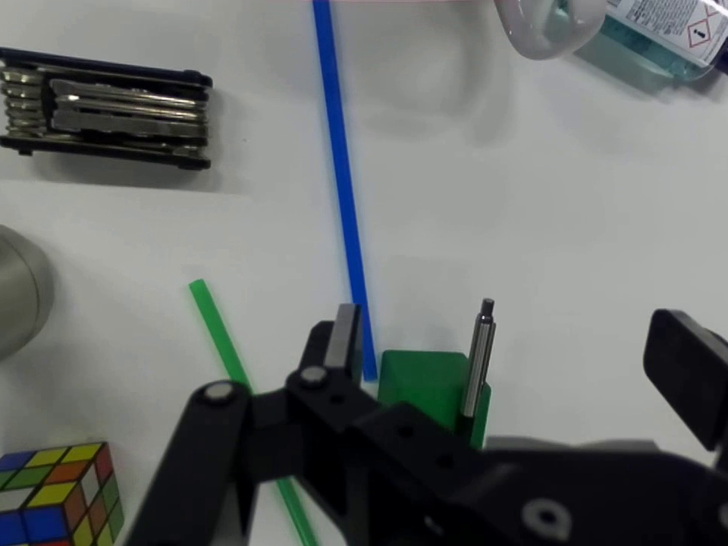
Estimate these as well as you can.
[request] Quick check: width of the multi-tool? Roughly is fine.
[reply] ~4 centimetres
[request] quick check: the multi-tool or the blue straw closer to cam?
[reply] the multi-tool
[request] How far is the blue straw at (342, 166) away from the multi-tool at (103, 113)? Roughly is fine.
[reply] ~11 centimetres
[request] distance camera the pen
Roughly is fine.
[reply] ~25 centimetres
